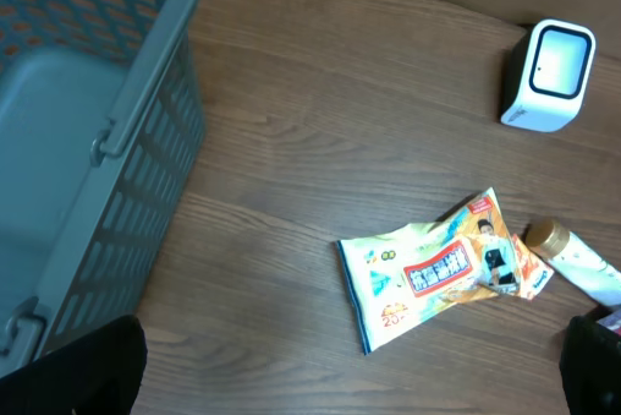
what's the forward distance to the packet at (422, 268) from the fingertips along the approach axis Roughly 13in ahead of the tips.
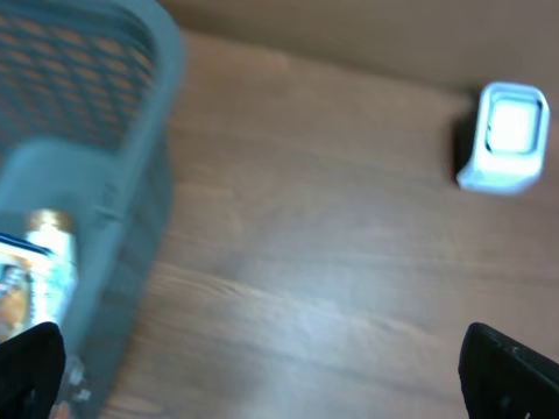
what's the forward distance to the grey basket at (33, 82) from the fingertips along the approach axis Roughly 13in ahead of the tips.
